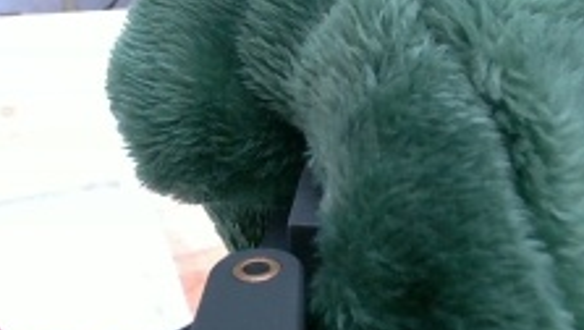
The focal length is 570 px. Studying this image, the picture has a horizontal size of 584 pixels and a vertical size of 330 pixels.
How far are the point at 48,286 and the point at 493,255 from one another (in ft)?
0.83

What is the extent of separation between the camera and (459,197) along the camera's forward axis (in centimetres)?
6.6

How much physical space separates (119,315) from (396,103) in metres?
0.23

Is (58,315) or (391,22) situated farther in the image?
(58,315)

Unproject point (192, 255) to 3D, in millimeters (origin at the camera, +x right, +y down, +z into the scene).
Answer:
(-48, 45, 294)

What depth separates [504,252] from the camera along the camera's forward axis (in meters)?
0.06

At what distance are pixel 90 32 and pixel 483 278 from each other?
0.40 meters

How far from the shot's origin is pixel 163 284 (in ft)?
0.92

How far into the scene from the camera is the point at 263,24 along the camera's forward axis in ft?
0.29

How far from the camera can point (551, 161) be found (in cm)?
6.5

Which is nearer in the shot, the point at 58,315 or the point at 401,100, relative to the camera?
the point at 401,100

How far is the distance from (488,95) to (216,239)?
247 mm

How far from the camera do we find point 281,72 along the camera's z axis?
0.09m

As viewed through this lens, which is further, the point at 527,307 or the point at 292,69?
the point at 292,69

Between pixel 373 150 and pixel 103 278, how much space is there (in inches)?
9.22

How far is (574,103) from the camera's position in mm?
69

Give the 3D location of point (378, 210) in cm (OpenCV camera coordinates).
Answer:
(1.1, 0.6, 7.0)

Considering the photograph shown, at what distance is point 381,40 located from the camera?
0.08 metres

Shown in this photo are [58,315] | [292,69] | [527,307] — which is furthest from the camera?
[58,315]

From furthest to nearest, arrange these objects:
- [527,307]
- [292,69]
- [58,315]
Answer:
[58,315], [292,69], [527,307]

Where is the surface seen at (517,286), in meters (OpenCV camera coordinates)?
(0.025, 0.014, 0.061)

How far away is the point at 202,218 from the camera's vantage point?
1.024ft
